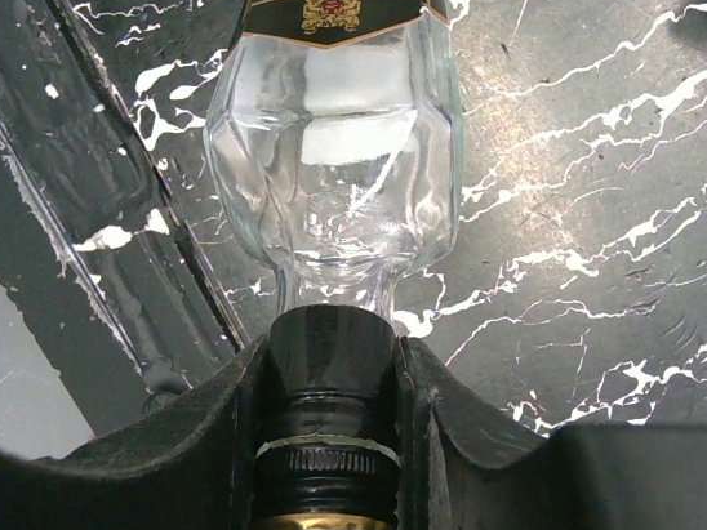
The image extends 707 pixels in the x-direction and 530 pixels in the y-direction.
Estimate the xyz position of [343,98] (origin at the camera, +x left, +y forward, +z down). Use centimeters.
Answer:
(0.2, 14.1, -4.1)

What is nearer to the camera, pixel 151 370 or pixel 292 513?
pixel 292 513

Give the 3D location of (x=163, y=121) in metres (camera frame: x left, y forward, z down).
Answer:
(0.108, 0.323, -0.082)

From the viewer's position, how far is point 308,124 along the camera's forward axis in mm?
139

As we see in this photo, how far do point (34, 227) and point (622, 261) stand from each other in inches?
13.88

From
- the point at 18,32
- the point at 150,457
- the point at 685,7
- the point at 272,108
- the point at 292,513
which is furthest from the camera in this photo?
the point at 18,32

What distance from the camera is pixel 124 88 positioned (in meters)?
0.321

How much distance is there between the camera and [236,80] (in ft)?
0.480

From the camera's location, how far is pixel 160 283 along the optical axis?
350 mm

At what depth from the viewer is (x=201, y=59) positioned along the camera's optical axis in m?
0.313

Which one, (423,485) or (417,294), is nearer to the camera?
(423,485)

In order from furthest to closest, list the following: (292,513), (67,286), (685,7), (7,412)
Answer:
(7,412), (67,286), (685,7), (292,513)

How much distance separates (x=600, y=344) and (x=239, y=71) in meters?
0.273

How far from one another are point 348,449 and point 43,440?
0.358 m

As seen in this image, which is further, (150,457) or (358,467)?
(358,467)

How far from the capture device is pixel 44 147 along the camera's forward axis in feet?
1.102

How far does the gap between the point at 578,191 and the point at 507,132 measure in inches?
2.05

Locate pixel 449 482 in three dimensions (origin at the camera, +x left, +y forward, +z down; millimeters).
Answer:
(-11, 62, 25)

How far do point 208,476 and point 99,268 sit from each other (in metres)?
0.307

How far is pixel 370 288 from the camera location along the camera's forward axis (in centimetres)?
14.1

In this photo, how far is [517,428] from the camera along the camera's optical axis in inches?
3.20

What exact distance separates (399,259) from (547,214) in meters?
0.198

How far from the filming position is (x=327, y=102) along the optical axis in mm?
141
